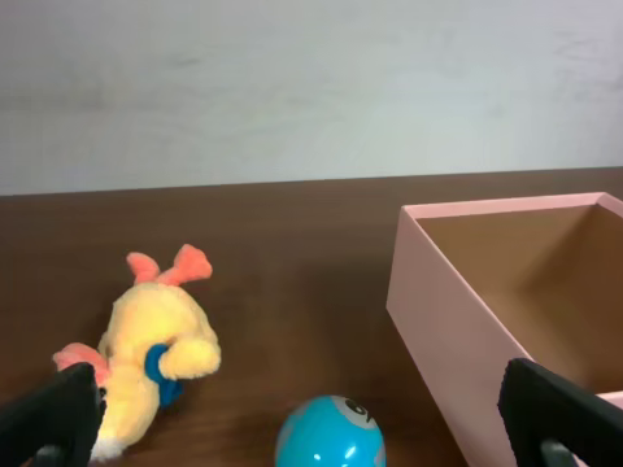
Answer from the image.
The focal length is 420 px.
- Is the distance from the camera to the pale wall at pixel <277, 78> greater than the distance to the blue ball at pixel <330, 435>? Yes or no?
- Yes.
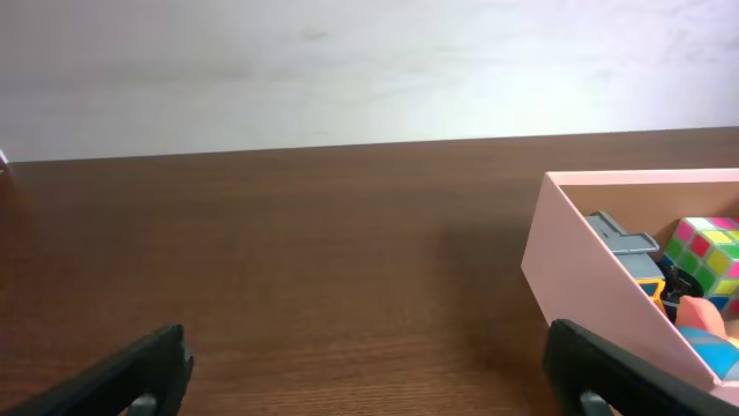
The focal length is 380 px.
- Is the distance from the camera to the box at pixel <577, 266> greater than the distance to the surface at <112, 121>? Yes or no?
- No.
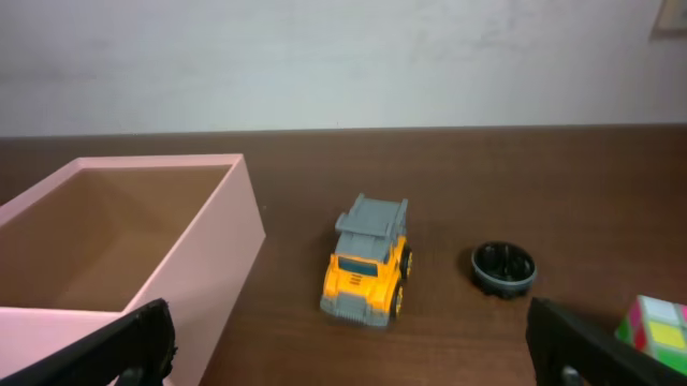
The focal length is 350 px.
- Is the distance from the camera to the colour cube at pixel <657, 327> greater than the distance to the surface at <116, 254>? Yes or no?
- No.
